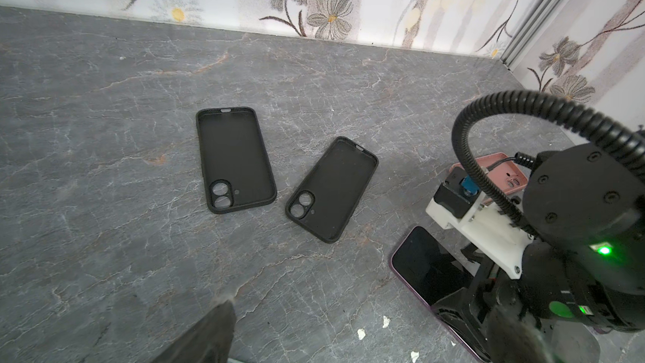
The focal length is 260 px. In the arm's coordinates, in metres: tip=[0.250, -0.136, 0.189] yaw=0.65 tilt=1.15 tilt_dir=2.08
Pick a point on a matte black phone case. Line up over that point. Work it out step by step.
Matte black phone case: at (233, 155)
Going straight down, the gripper lands at: (297, 357)
Gap right in the image ≈ -0.108 m
Gap up in the image ≈ 0.199 m
Image right, in the arm's axes = (cos(yaw), sin(yaw)) = (cos(0.65), sin(0.65)) = (0.796, 0.605)
Image up, in the arm's axes = (-sin(yaw), cos(yaw)) = (-0.605, 0.796)
Move = gap right * image right + gap up * image up = -0.108 * (0.796, 0.605) + 0.199 * (-0.605, 0.796) = (-0.206, 0.093) m
Target = tip + move = (0.250, -0.136) + (-0.206, 0.093) = (0.044, -0.043) m
Distance to move = sqrt((-0.206)^2 + 0.093^2) = 0.226 m
Lined up before the move (within 0.02 m)? 0.226 >= 0.02, so no
